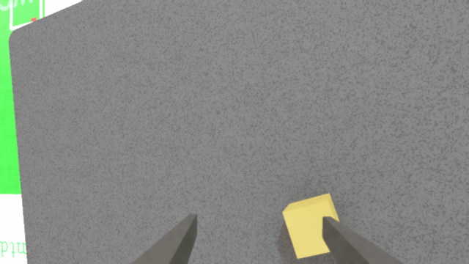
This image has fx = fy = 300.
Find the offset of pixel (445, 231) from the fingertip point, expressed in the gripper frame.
4.3 inches right, 0.6 inches down and 1.3 inches forward

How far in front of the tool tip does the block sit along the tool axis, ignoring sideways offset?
1.2 inches

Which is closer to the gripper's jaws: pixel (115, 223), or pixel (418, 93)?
pixel (418, 93)

